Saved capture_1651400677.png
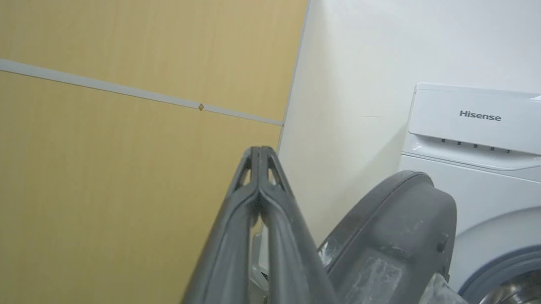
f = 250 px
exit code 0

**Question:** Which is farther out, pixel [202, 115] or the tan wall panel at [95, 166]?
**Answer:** Pixel [202, 115]

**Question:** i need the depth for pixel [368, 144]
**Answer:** 0.929 meters

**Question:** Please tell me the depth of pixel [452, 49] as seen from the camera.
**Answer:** 0.765 meters

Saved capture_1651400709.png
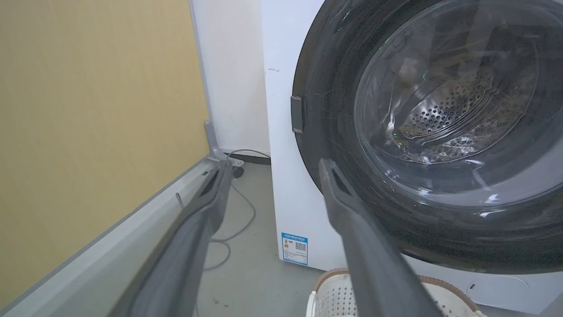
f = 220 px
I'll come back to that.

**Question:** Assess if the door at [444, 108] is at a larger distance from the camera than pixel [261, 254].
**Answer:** No

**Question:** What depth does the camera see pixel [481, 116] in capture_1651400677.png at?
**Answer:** 0.395 meters

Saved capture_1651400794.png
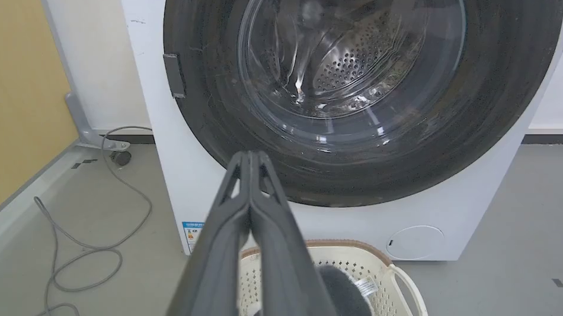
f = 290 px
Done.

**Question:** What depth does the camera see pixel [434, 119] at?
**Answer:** 0.443 meters

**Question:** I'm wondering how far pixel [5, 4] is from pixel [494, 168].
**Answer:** 1.203 meters

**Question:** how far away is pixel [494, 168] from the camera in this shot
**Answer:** 0.524 meters

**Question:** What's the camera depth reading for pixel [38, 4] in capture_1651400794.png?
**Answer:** 0.778 meters

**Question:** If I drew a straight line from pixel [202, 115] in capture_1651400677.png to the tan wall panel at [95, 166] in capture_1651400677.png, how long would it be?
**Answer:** 0.302 meters

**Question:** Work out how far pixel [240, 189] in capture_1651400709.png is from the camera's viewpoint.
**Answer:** 1.011 meters

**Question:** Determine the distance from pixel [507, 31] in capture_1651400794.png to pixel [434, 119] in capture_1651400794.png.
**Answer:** 0.138 meters

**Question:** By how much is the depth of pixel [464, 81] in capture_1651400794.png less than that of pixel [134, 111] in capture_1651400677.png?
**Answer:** 0.144 meters

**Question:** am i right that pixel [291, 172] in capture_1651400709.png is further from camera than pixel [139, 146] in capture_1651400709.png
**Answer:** No

